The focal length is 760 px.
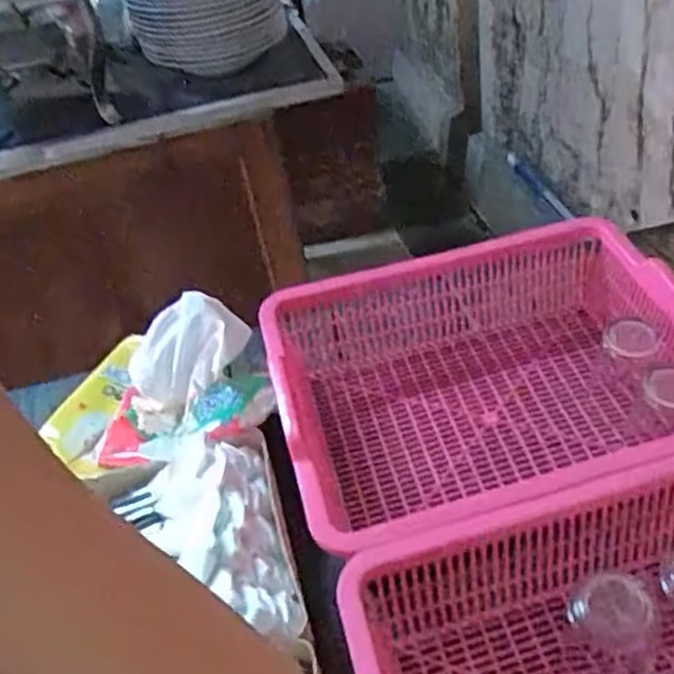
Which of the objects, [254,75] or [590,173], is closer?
[254,75]

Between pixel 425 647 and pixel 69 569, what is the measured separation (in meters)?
0.436

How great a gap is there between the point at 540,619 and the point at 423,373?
0.295 m

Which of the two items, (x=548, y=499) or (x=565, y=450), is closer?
(x=548, y=499)

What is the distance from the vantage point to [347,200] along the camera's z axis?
1.819 metres

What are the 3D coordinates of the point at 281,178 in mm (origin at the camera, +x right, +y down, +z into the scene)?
(-87, -255, 1221)

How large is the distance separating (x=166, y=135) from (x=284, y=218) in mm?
261

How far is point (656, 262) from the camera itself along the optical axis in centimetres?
71.8

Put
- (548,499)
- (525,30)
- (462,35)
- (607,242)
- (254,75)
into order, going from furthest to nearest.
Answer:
(462,35) → (525,30) → (254,75) → (607,242) → (548,499)

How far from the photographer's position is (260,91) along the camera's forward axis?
1.083 m

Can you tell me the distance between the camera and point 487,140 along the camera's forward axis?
2.003m

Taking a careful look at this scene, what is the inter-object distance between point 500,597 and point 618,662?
100mm

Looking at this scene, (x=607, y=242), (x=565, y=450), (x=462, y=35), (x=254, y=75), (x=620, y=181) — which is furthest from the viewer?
(x=462, y=35)

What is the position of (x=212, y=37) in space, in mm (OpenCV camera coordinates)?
(-168, -412, 1052)

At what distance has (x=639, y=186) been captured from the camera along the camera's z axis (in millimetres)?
1488

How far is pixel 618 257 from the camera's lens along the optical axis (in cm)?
77.7

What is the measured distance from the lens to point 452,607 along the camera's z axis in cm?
60.2

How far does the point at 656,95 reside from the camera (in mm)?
1296

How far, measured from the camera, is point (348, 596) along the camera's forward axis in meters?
0.548

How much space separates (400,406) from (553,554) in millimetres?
230

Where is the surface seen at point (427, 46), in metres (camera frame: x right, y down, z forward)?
(0.278, -0.888, 2.272)

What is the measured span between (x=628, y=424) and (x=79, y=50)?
0.828 metres
